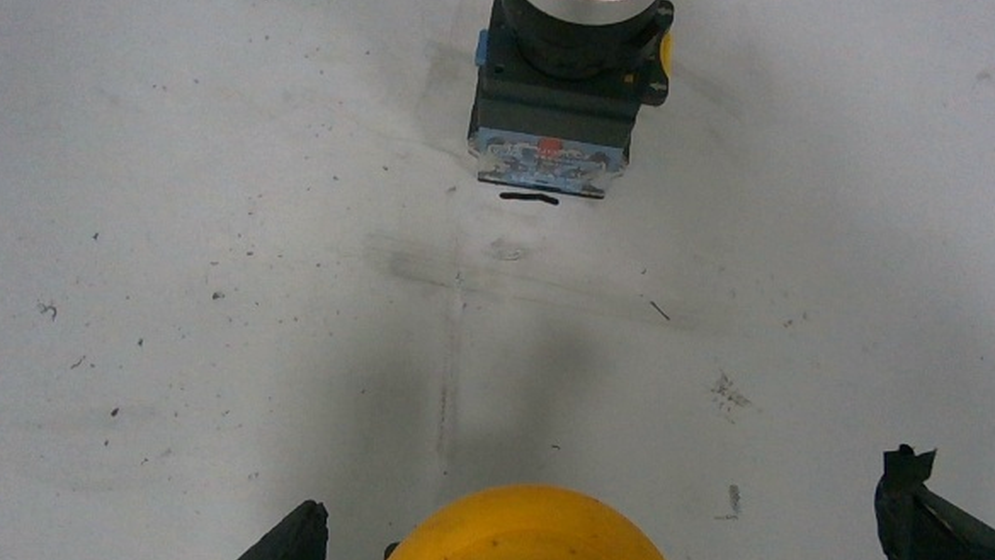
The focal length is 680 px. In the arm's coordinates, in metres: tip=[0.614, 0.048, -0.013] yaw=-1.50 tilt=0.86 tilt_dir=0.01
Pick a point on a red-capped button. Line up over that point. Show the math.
Red-capped button: at (572, 51)
Going straight down, the gripper lands at: (575, 502)
Offset right in the image ≈ 0.000 m
Offset up in the image ≈ 0.079 m
Image right, in the arm's axes = (cos(yaw), sin(yaw)) = (cos(-1.50), sin(-1.50)) = (0.071, -0.997)
Image up, in the arm's axes = (-sin(yaw), cos(yaw)) = (0.997, 0.071)
Move = offset right × image right + offset up × image up = 0.000 × (0.071, -0.997) + 0.079 × (0.997, 0.071) = (0.079, 0.006) m
Goal = tip + move = (0.614, 0.048) + (0.079, 0.006) = (0.693, 0.054) m
Length of the move = √(0.079² + 0.006²) = 0.079 m
Lined up already (within 0.02 m)? 0.079 ≥ 0.02, so no
